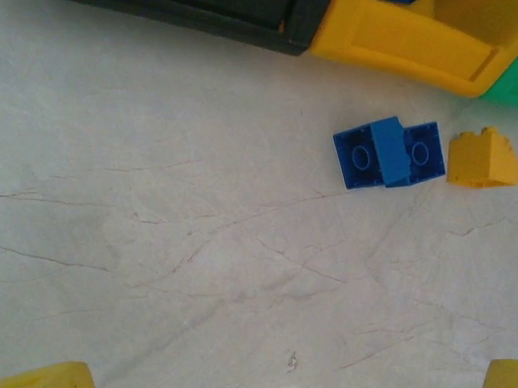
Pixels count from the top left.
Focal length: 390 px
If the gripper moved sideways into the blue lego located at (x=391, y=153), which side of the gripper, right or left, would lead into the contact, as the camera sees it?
Right

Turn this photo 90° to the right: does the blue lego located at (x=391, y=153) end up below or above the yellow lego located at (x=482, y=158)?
Above

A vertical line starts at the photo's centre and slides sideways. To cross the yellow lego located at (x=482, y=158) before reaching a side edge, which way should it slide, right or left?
Right

